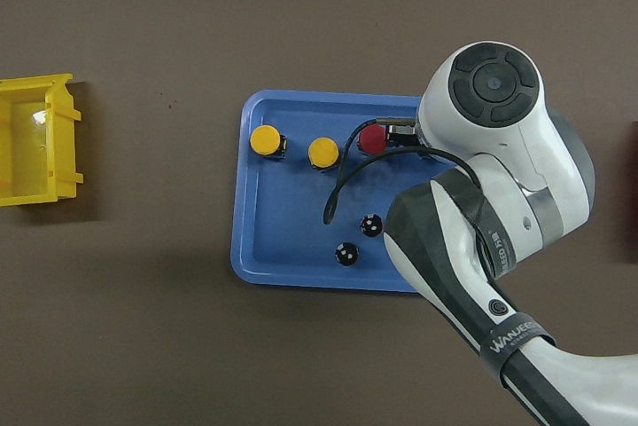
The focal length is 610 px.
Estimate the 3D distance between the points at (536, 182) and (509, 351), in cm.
13.2
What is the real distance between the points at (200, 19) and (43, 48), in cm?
22.9
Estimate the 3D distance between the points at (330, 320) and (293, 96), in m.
0.31
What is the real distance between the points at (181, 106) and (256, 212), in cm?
19.1
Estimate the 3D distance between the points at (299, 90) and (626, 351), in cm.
57.2
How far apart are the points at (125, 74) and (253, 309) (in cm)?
38.2
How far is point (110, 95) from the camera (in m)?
0.87
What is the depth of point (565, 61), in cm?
87.6
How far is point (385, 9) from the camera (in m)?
0.89
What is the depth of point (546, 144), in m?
0.47
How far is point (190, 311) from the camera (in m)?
0.84
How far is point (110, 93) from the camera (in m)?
0.87
